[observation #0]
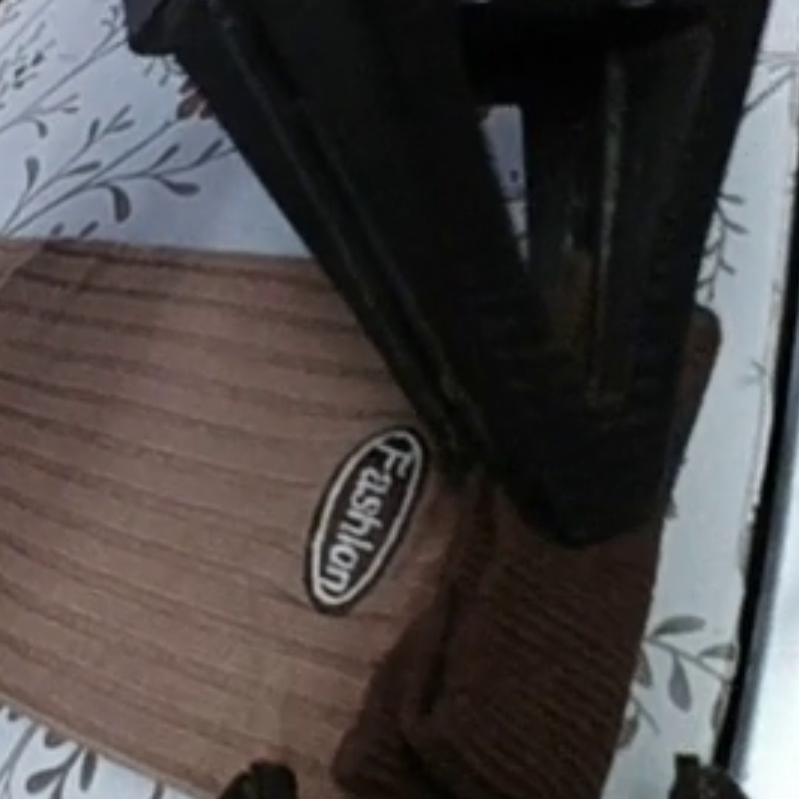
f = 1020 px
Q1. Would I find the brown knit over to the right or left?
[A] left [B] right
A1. [A]

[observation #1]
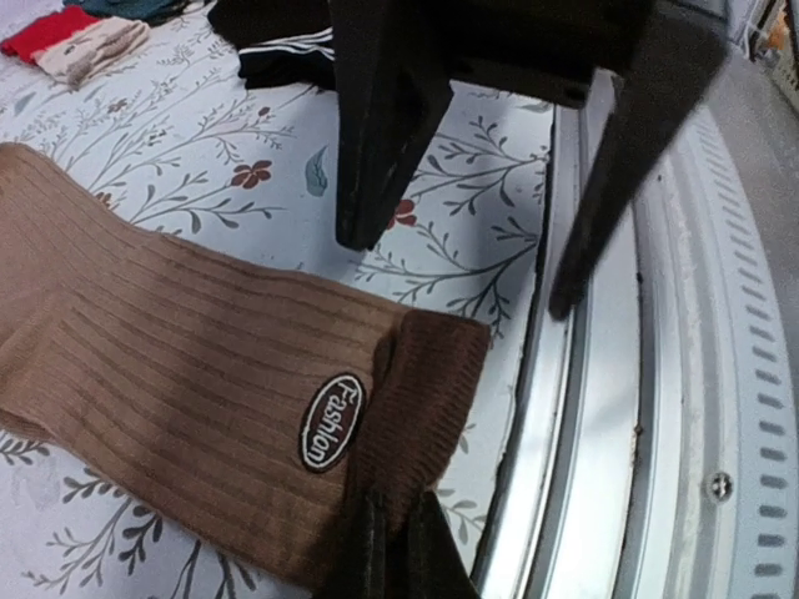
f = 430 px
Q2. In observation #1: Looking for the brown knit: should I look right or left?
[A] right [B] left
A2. [B]

